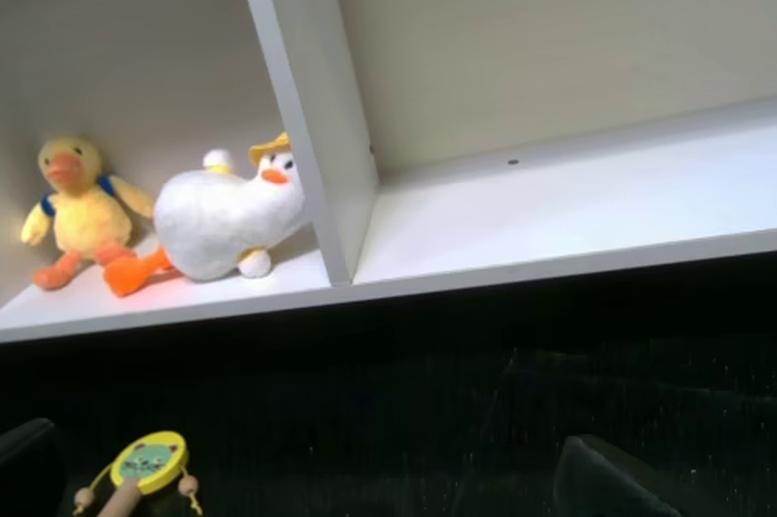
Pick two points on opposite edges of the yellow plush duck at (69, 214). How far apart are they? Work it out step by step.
True span ≈ 7.2 cm
Opposite edges: (35, 207), (130, 228)
Span in the image = sqrt((130 - 35)^2 + (228 - 207)^2) = 97 px
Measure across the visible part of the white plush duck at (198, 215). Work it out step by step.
True span ≈ 6.6 cm
Opposite edges: (188, 172), (214, 277)
Span in the image = sqrt((214 - 188)^2 + (277 - 172)^2) = 108 px
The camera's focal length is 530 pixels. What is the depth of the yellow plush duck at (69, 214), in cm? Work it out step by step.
Depth = focal length * true span / span in the image = 530 * 7.2 / 97 = 39.3 cm
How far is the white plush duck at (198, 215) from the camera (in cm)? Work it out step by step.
Depth = focal length * true span / span in the image = 530 * 6.6 / 108 = 32.4 cm
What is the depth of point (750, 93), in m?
0.332
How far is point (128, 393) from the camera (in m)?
0.401
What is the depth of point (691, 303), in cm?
30.9
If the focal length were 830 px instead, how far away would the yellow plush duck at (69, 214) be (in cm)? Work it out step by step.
Depth = focal length * true span / span in the image = 830 * 7.2 / 97 = 61.6 cm
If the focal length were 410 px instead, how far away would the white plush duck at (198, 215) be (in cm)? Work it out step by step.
Depth = focal length * true span / span in the image = 410 * 6.6 / 108 = 25.1 cm
